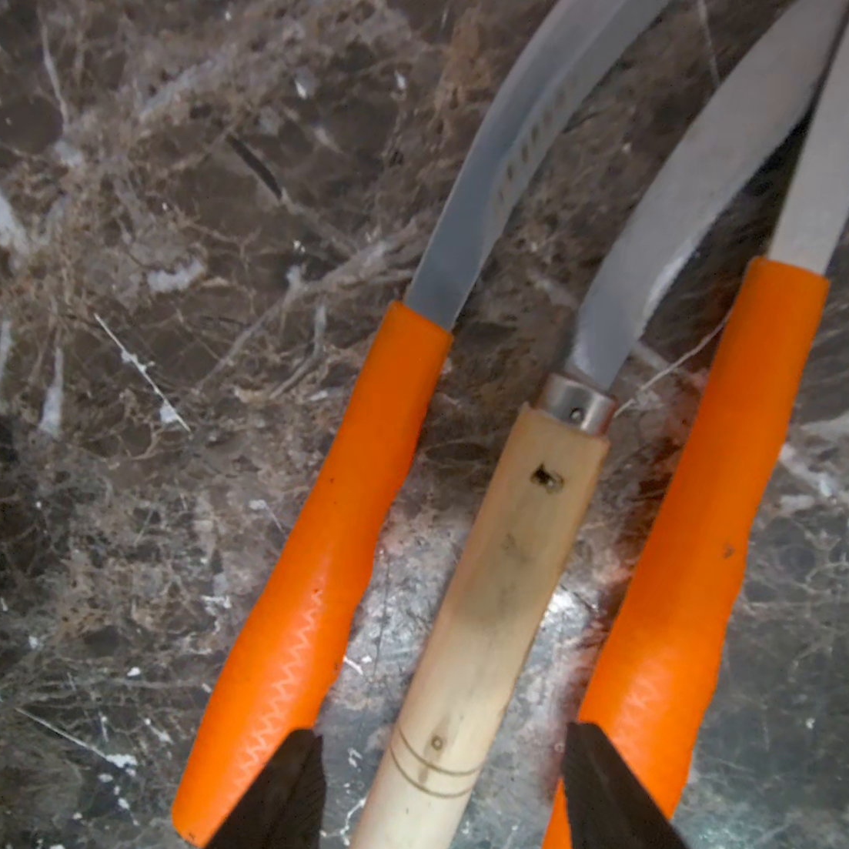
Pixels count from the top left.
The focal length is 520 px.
For the wooden-handled sickle @ x=506, y=575, what's the left/right correction for the gripper?
0.012 m right
Estimate the vertical offset, in the end effector's frame, from the end-effector axis to the wooden-handled sickle @ x=506, y=575.
0.018 m up
How far ahead of the fingertips, along the approach axis, is the wooden-handled sickle @ x=506, y=575?
A: 0.015 m
B: 0.009 m
C: 0.025 m
C
